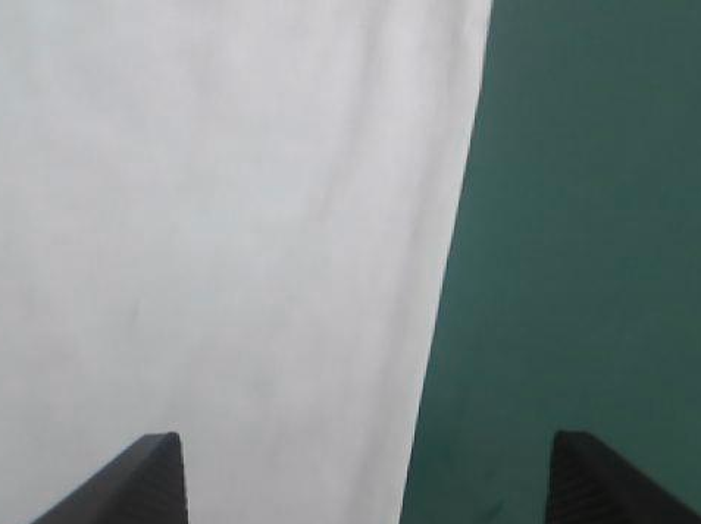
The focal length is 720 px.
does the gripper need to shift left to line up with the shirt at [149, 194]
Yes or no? yes
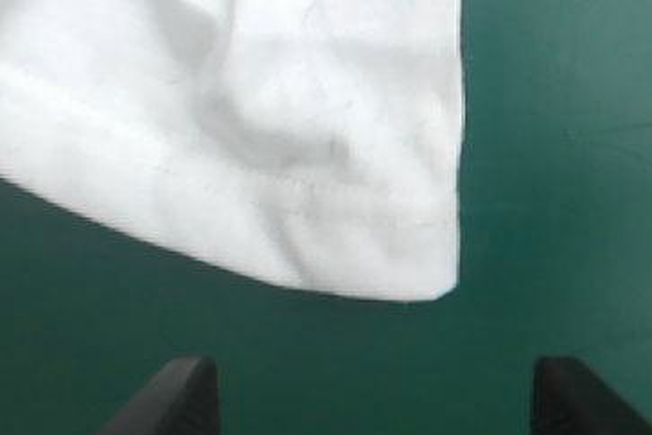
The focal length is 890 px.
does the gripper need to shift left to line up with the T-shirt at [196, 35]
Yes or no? yes
